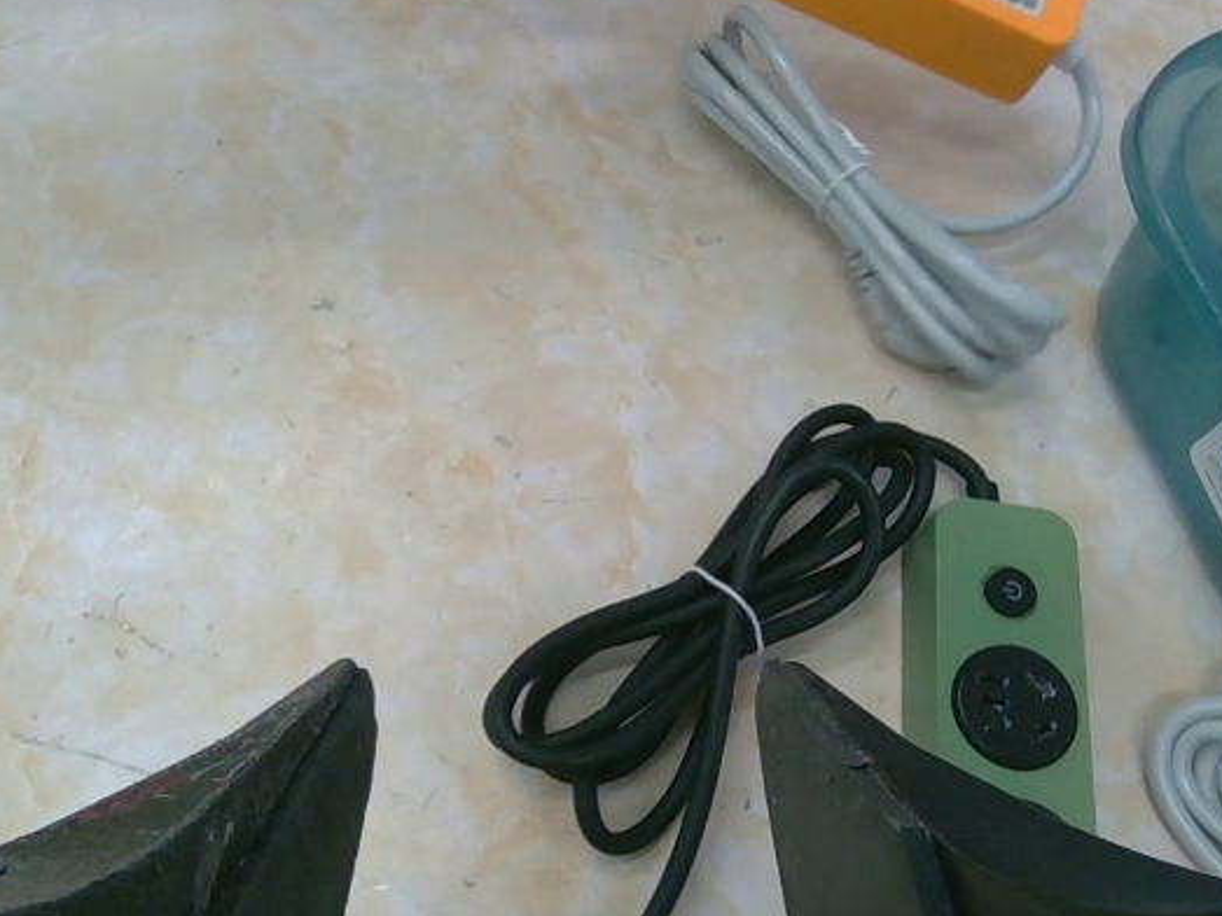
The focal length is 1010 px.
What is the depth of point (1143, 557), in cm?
34.5
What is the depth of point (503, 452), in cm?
34.2
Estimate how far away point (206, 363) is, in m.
0.35
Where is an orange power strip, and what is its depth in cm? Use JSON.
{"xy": [980, 31], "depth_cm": 35.1}
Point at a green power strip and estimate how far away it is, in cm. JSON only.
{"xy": [994, 632], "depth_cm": 29.9}
